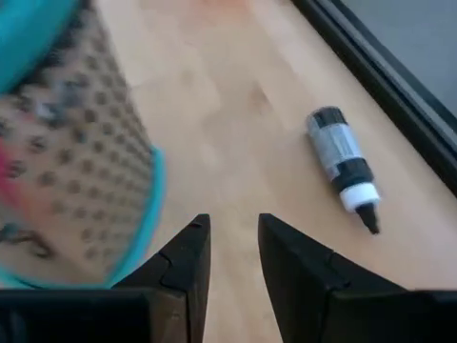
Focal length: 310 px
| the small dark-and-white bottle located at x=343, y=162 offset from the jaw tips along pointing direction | 6.0 inches |
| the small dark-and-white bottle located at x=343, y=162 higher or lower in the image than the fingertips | Higher |
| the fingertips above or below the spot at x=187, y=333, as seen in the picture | Above |
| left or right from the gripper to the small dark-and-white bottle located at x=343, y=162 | Right |
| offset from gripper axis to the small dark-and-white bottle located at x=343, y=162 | Right 4.2 inches, down 1.1 inches |
